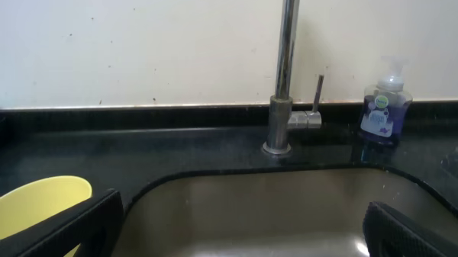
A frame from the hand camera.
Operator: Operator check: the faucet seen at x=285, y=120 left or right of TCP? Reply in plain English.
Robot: Relative to the gripper, the faucet seen at x=285, y=120 is on the right.
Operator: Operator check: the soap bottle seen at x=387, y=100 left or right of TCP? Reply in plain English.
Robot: Relative to the gripper, the soap bottle seen at x=387, y=100 is on the right.
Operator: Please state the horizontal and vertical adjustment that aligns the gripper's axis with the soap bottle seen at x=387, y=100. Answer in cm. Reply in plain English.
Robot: The in-plane displacement from the gripper axis to the soap bottle seen at x=387, y=100 amounts to 25.4 cm right and 10.5 cm down.
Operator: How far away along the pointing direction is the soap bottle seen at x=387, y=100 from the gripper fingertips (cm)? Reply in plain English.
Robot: The soap bottle seen at x=387, y=100 lies ahead of the gripper tips, along the gripper axis, by 34.7 cm.
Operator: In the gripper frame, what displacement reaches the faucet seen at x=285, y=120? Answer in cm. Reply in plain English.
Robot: In the end effector's own frame, reaching the faucet seen at x=285, y=120 takes a move of 6.4 cm right, 11.7 cm down and 29.0 cm forward.
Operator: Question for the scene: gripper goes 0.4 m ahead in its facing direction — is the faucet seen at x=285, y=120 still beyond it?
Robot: no
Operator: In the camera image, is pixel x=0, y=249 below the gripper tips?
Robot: Yes.
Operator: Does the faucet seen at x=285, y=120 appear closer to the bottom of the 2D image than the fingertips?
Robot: No.
